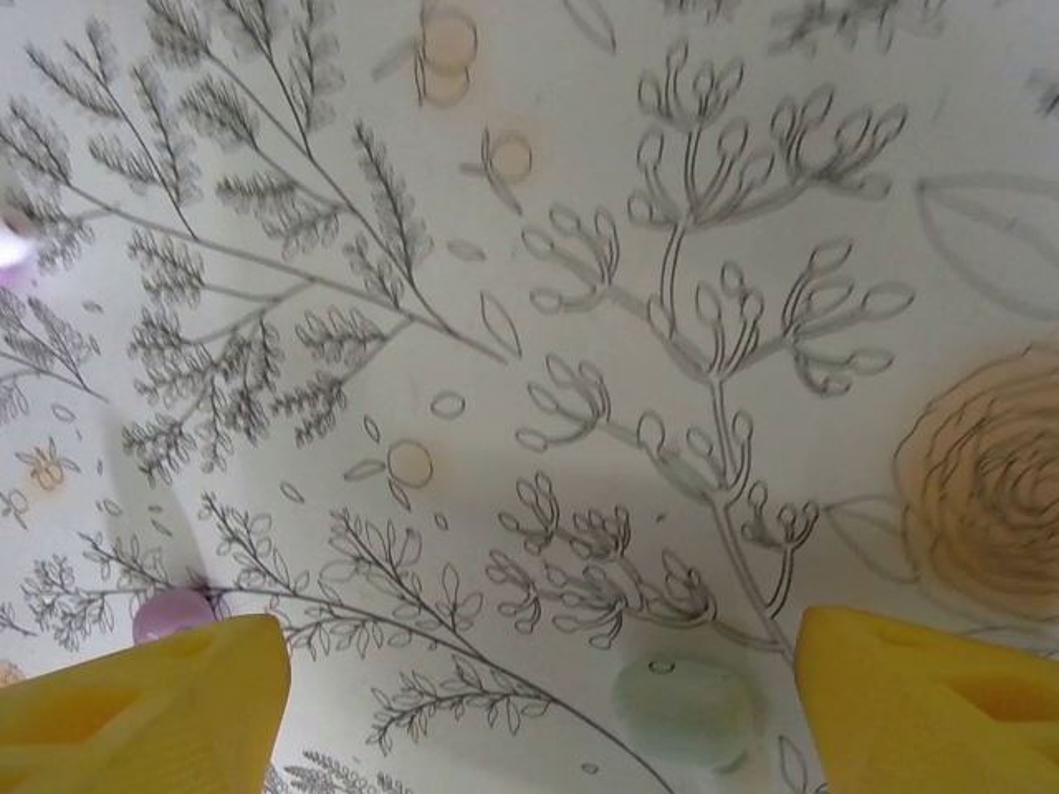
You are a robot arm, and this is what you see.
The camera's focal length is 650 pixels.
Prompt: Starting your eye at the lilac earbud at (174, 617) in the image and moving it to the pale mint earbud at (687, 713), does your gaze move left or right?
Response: right

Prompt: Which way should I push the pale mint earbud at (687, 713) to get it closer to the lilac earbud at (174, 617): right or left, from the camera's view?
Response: left

